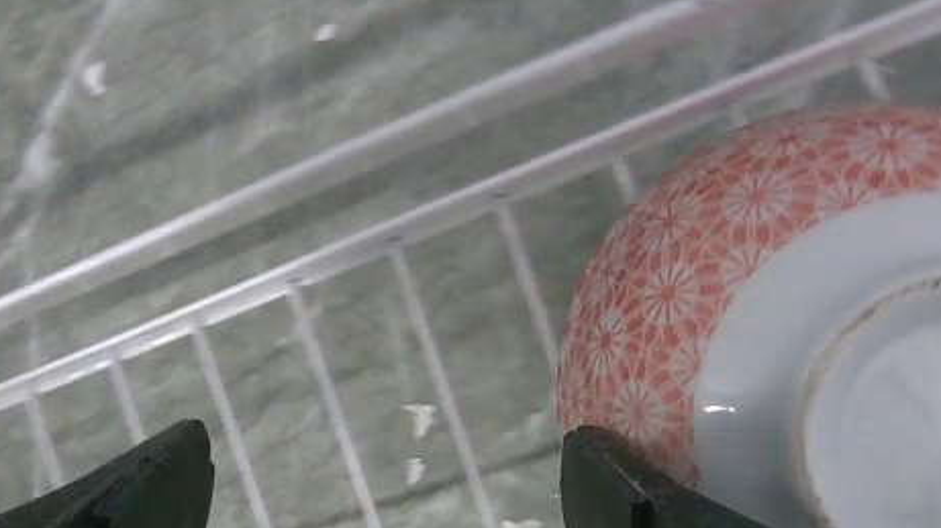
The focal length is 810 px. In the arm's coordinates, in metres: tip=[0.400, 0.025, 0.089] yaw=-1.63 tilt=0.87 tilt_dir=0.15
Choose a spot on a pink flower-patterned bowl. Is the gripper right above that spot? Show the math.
Pink flower-patterned bowl: pixel (811, 325)
Going straight down, the gripper lands at: (474, 394)
Offset right in the picture: about 0.068 m
Offset up in the picture: about 0.021 m
Picture right, in the arm's axes = (cos(yaw), sin(yaw)) = (cos(-1.63), sin(-1.63)) = (-0.059, -0.998)
Picture up, in the arm's axes = (-sin(yaw), cos(yaw)) = (0.998, -0.059)
Move = offset right * picture right + offset up * picture up = 0.068 * (-0.059, -0.998) + 0.021 * (0.998, -0.059) = (0.017, -0.069) m
New position = tip + move = (0.400, 0.025) + (0.017, -0.069) = (0.417, -0.044) m
Distance to move = sqrt(0.017^2 + (-0.069)^2) = 0.071 m
Lined up (within 0.02 m)? 0.071 >= 0.02, so no
